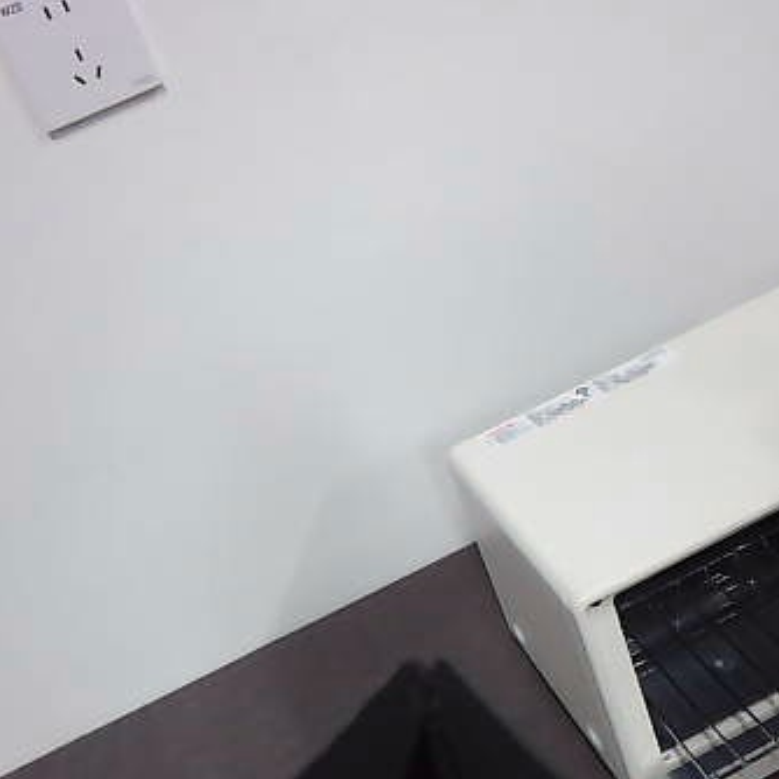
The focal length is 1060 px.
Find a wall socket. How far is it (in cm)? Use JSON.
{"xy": [66, 29], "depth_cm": 69.8}
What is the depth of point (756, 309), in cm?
75.2
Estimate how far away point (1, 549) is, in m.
0.84
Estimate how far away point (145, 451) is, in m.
0.84
